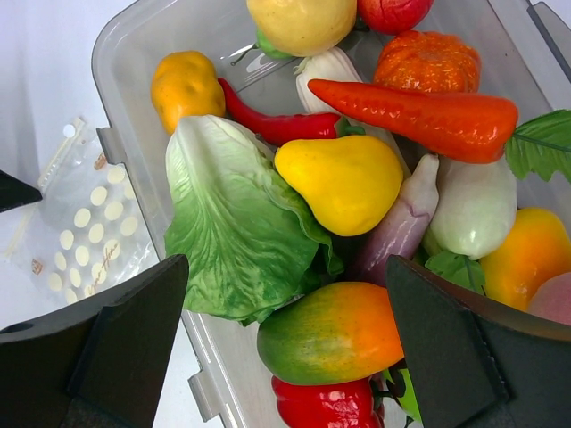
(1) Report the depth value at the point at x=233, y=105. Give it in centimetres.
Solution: 33.5 cm
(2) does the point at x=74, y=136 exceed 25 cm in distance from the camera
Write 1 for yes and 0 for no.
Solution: 1
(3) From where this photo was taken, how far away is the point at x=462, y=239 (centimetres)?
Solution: 23.2 cm
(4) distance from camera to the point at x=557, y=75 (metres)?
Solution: 0.214 m
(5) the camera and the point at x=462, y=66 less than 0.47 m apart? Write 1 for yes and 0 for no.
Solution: 1
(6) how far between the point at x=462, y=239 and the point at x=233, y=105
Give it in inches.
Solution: 9.2 in
